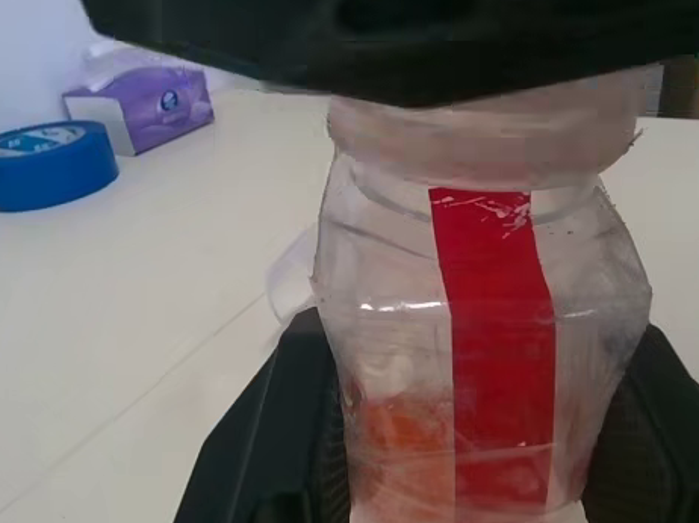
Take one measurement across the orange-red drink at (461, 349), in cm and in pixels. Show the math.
True size: about 3.3 cm
Edges: (332, 354), (638, 343)
Size in the image = sqrt((638 - 332)^2 + (354 - 343)^2) = 306 px
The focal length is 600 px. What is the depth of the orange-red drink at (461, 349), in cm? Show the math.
Distance from the camera = focal length * true size / size in the image = 600 * 3.3 / 306 = 6.5 cm
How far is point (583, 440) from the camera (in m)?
0.068
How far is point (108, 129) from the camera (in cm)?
61.2
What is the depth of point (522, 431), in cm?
6.5
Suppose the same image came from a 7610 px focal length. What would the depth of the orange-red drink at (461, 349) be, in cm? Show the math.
Distance from the camera = focal length * true size / size in the image = 7610 * 3.3 / 306 = 82.1 cm
